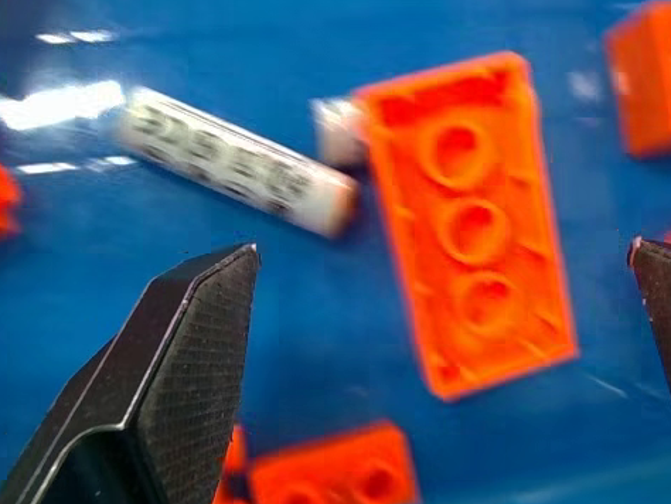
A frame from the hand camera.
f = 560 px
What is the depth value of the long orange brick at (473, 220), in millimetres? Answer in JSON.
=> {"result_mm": 113}
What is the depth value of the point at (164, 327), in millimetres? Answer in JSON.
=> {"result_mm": 70}
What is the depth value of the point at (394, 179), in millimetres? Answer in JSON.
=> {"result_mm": 111}
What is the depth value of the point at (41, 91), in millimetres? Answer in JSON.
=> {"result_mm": 132}
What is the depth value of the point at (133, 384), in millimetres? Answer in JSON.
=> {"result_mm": 63}
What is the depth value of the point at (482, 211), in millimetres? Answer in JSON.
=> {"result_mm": 112}
